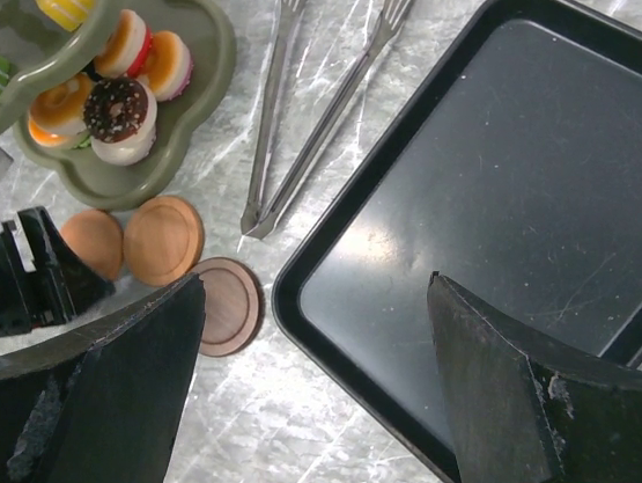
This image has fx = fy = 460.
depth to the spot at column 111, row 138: 16.4 inches
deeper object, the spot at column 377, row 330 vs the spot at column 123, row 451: the spot at column 377, row 330
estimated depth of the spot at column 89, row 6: 12.8 inches
